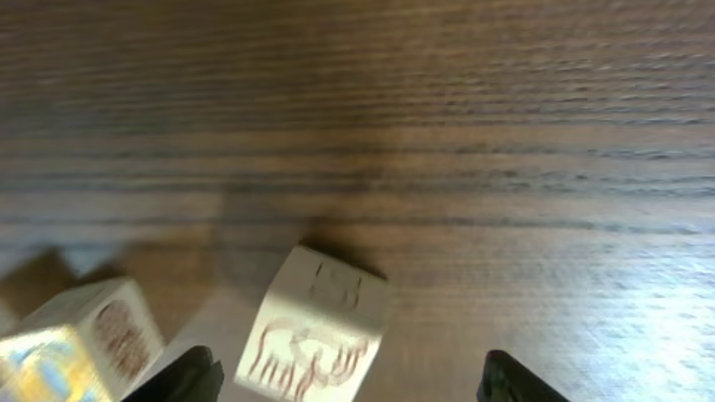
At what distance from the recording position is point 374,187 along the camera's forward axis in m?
0.137

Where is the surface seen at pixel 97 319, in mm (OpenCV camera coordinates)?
(-78, 36, 142)

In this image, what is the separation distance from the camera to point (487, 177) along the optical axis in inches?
5.18

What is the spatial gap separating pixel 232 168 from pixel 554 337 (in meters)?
0.108

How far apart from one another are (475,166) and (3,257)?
16.1cm

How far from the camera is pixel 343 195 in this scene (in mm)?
139

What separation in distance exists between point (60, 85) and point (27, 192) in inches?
1.55

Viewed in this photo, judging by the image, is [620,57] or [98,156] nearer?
[620,57]

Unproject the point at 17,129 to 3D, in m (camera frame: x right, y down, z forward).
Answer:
(-0.106, -0.022, 0.146)

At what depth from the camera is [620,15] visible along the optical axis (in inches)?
4.52

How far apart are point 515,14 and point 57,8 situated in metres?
0.124

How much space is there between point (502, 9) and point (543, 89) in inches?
0.89

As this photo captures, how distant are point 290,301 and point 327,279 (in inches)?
0.63

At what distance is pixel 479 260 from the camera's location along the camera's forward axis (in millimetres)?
140

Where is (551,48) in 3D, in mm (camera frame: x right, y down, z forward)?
(48, -38, 119)

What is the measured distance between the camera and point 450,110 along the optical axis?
0.417 feet

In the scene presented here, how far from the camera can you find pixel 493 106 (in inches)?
4.93

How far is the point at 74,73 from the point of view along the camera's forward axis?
0.452 ft

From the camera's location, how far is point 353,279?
140 mm

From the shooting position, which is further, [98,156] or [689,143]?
[98,156]
